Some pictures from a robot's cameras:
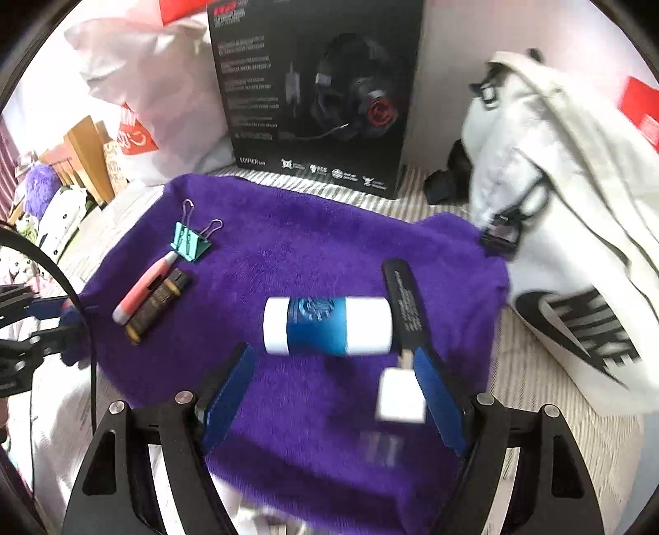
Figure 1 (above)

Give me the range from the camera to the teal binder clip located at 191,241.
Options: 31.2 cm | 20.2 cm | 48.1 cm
20.2 cm
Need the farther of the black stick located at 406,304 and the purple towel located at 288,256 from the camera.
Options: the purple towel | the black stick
the purple towel
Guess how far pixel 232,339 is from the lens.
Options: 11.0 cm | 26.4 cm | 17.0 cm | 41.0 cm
17.0 cm
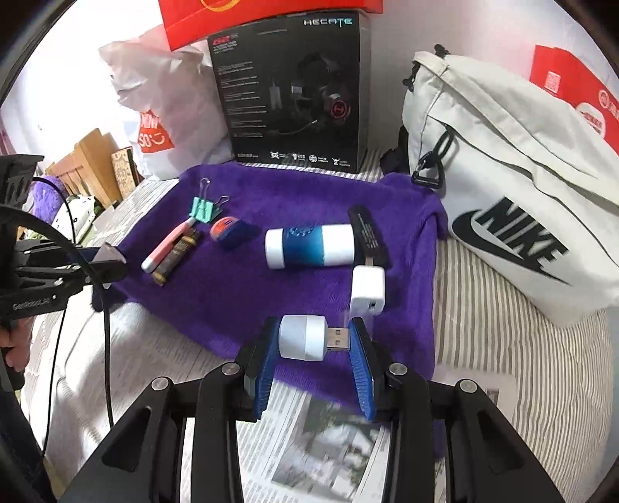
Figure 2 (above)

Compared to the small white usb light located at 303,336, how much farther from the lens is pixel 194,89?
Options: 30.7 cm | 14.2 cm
14.2 cm
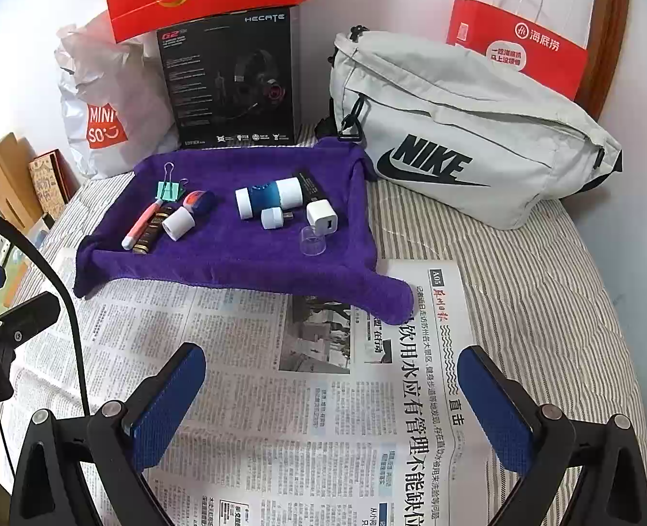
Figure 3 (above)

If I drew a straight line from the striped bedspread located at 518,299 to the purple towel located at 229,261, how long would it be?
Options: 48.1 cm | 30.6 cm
30.6 cm
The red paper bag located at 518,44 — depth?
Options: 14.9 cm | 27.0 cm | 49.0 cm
27.0 cm
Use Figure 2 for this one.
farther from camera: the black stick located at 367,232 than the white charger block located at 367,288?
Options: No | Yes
Yes
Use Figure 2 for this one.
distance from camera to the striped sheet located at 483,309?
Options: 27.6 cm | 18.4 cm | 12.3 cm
18.4 cm
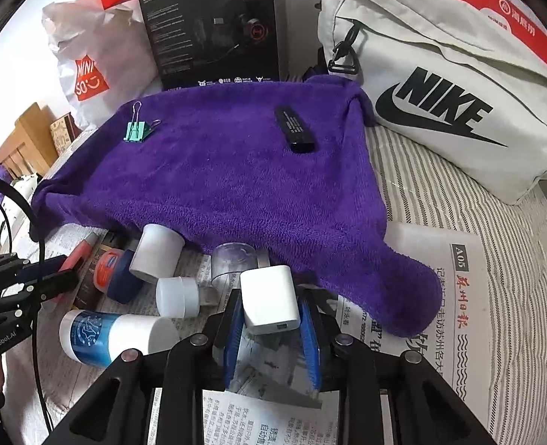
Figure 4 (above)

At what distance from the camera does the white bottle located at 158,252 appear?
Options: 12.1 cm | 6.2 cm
12.1 cm
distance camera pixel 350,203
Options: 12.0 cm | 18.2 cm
12.0 cm
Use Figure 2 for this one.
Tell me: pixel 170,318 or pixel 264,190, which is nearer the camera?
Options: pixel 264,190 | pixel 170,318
pixel 170,318
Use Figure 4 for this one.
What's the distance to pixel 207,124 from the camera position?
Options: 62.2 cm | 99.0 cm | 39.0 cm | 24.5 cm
24.5 cm
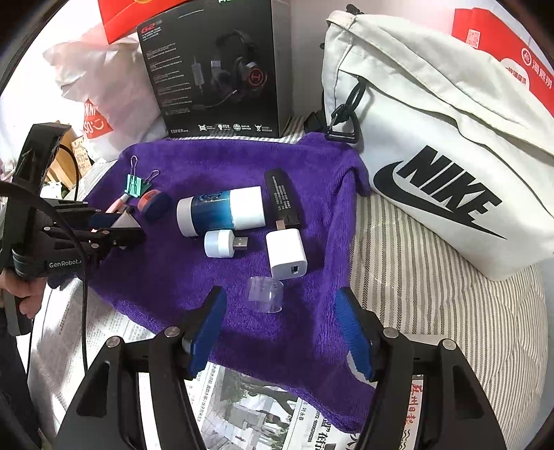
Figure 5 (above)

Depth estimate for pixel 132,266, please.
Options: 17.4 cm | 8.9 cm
17.4 cm
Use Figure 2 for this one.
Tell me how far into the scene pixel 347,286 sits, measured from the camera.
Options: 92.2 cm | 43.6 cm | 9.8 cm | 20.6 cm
20.6 cm
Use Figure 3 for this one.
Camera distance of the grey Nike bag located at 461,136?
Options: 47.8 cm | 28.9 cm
28.9 cm
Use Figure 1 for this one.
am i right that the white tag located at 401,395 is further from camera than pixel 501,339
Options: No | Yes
No
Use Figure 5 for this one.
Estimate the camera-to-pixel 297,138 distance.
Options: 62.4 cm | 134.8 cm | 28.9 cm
28.9 cm
